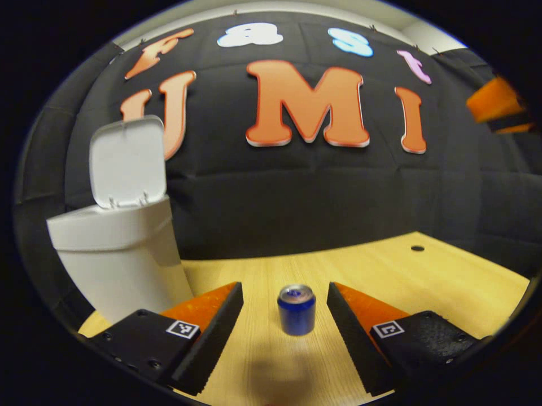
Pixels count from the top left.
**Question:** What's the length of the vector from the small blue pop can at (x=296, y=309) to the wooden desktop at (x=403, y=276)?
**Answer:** 36 cm.

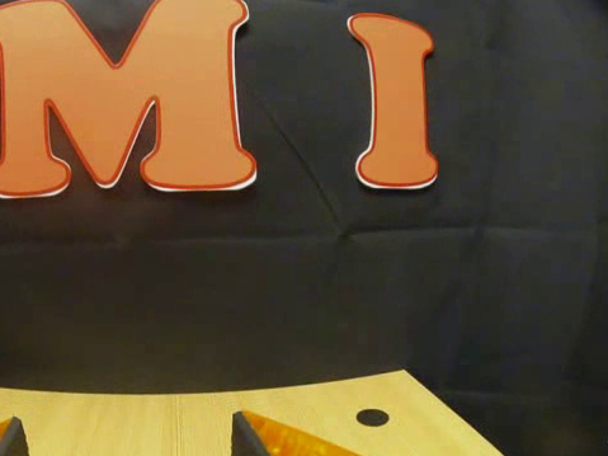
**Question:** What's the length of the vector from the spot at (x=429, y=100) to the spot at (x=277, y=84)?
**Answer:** 28 cm.

